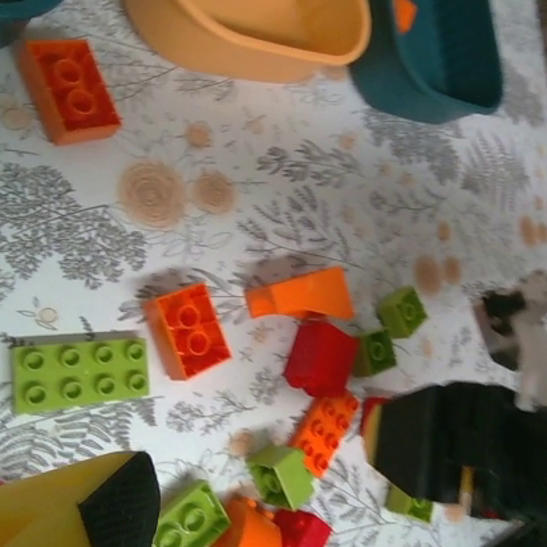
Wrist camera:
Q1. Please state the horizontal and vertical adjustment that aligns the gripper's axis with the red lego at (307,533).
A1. Left by 24 mm / down by 198 mm

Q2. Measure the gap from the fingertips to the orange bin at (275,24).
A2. 380 mm

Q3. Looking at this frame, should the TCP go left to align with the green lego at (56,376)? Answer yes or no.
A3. Yes

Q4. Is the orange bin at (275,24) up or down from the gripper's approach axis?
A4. Up

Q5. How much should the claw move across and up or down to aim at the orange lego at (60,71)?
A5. Left by 148 mm / up by 56 mm

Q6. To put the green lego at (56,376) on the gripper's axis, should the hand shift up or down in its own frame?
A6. Down

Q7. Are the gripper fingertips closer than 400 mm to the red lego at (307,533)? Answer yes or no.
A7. Yes

